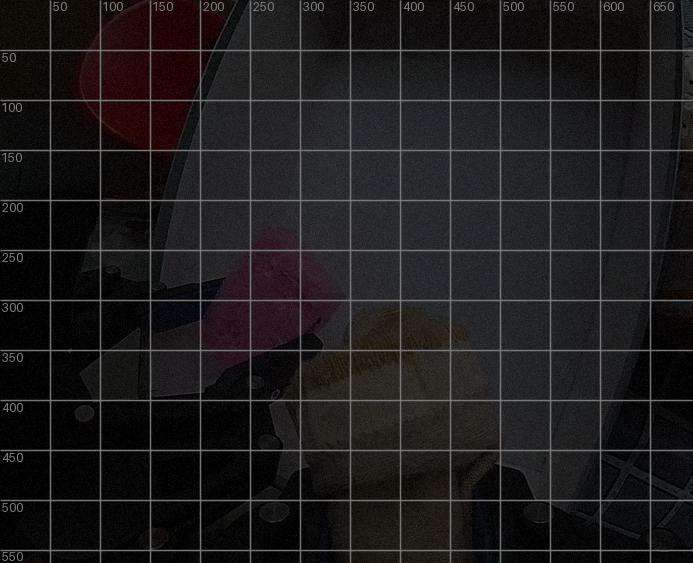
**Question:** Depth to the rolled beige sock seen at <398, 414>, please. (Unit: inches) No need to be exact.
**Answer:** Around 3 inches.

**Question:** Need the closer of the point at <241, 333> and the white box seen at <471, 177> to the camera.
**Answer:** The point at <241, 333>.

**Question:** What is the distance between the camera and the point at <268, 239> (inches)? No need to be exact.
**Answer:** Around 7 inches.

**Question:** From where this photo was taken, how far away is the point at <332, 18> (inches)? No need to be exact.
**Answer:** Around 10 inches.

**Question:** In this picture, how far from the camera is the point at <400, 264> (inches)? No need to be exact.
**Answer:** Around 9 inches.

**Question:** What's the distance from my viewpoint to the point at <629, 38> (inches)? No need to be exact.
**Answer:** Around 7 inches.

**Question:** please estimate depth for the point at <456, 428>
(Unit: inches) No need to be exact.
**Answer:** Around 3 inches.

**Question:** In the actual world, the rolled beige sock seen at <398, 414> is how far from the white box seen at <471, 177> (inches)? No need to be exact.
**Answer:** Around 7 inches.

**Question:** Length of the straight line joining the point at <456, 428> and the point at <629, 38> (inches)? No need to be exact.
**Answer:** Around 10 inches.

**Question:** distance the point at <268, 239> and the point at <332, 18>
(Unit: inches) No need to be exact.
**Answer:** Around 7 inches.

